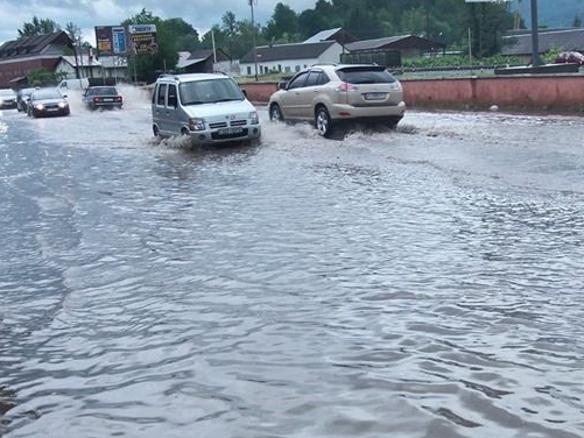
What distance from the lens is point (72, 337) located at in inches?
260

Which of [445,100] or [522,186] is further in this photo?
[445,100]

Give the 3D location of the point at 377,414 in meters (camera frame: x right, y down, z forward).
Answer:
(0.46, 1.04, 4.64)

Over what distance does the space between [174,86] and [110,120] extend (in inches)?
724

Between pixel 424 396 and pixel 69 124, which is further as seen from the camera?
pixel 69 124

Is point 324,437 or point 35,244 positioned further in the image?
point 35,244

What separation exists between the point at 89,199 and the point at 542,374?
1034cm

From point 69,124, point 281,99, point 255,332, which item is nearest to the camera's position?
point 255,332

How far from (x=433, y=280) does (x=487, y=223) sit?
257cm

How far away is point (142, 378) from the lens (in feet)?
18.3

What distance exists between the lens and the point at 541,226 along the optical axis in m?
9.16

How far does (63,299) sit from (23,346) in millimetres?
1260

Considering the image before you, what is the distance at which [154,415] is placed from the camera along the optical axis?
4967 mm

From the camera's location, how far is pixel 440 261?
7.91 meters

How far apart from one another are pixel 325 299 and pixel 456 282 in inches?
43.8

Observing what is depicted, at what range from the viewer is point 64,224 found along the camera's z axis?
39.1 feet

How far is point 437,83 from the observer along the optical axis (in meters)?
31.2

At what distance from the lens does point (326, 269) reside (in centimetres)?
793

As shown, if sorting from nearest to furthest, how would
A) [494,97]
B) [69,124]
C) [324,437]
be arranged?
[324,437]
[494,97]
[69,124]

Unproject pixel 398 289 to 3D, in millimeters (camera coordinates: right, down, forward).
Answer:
(862, 573, 7037)

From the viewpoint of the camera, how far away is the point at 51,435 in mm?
4871

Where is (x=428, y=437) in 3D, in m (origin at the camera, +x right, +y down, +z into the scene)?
(0.68, 1.09, 4.33)

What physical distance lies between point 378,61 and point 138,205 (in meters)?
62.4
